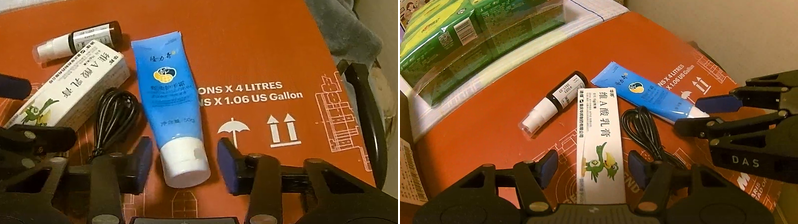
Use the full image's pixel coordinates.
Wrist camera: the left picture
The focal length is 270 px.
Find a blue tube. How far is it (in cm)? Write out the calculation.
Position in the image: (167, 96)
Edge pixels: (146, 118), (199, 105)
Span in the image = √((199 - 146)² + (118 - 105)²) = 55 px
True span ≈ 3.8 cm
Distance = focal length · true span / span in the image = 270 · 3.8 / 55 = 18.7 cm
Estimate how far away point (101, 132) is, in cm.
17.8
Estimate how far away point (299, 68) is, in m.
0.218
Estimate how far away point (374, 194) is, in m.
0.058
